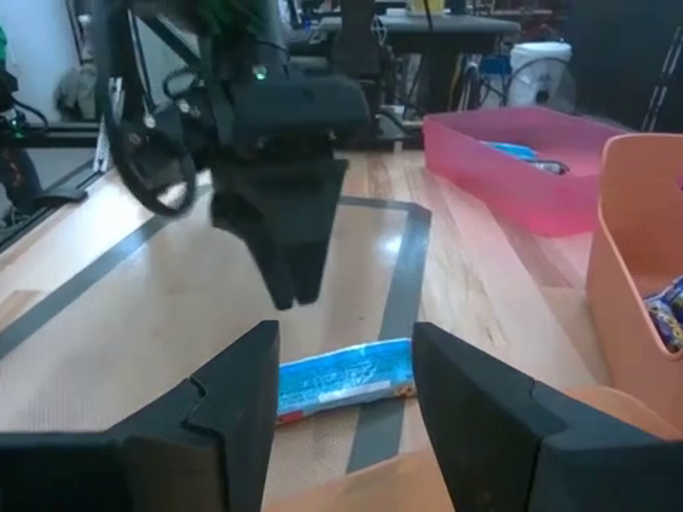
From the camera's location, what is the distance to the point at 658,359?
224mm

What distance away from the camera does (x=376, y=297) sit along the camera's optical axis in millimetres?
381

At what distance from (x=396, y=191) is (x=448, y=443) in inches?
20.58

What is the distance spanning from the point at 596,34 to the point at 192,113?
14.620 ft

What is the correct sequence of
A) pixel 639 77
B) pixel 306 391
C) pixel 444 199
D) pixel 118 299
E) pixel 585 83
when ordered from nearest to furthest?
pixel 306 391 → pixel 118 299 → pixel 444 199 → pixel 639 77 → pixel 585 83

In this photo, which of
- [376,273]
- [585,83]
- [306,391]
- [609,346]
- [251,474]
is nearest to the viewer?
[251,474]

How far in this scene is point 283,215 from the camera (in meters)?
0.245

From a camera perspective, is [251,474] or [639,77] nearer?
[251,474]

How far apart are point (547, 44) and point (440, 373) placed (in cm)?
453.0

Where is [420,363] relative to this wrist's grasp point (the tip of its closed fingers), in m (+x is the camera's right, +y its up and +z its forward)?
(0.015, -0.004, -0.010)

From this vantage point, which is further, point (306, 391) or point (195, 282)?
point (195, 282)

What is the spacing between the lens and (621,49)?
3690mm

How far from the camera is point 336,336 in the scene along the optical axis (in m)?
0.336

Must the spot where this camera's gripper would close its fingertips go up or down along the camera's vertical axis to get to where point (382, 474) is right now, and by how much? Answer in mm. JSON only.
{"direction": "down", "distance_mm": 68}

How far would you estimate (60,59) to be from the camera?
4116 mm

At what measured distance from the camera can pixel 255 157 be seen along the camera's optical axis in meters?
0.230

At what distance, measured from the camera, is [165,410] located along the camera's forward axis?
0.062m

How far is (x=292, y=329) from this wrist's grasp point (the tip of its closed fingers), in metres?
0.235

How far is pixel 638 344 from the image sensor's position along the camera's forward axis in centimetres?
25.4

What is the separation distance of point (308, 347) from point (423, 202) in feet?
0.973

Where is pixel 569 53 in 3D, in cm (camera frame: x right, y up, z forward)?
(189.2, 169.1, 399.9)

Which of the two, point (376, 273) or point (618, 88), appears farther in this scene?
point (618, 88)

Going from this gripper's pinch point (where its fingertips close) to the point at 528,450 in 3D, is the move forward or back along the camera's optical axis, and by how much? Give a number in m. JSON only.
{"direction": "back", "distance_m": 0.048}

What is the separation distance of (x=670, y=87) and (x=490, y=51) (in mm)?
3160

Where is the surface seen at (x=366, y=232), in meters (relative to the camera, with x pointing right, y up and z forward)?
(0.025, 0.024, 0.489)

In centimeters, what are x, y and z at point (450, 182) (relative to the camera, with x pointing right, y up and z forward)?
(14.1, 9.6, 62.1)

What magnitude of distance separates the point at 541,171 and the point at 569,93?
3942 mm
